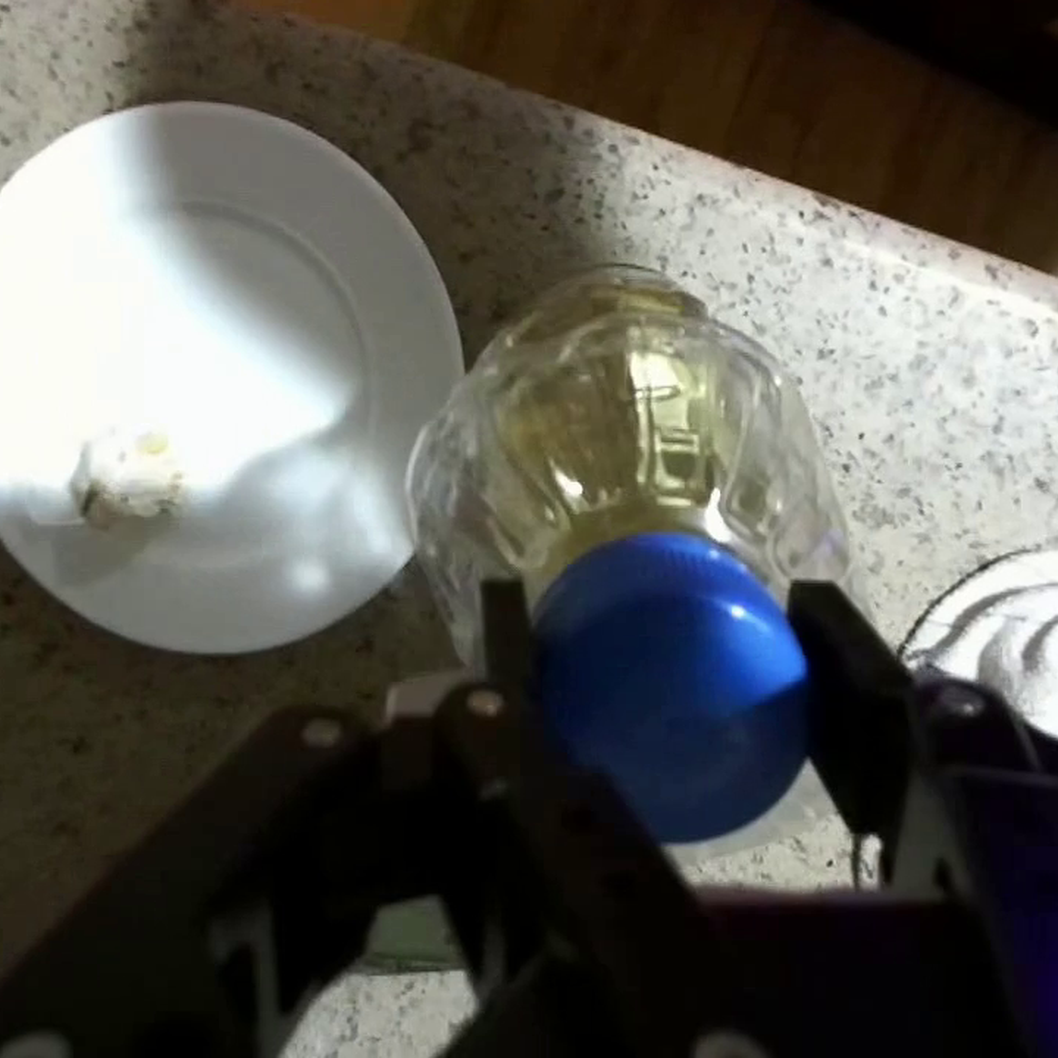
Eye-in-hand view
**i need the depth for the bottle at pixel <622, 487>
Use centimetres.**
19.6

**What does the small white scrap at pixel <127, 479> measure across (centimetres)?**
4.3

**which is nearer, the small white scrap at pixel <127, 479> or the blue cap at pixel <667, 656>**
blue cap

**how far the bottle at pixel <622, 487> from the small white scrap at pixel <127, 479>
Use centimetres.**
29.1

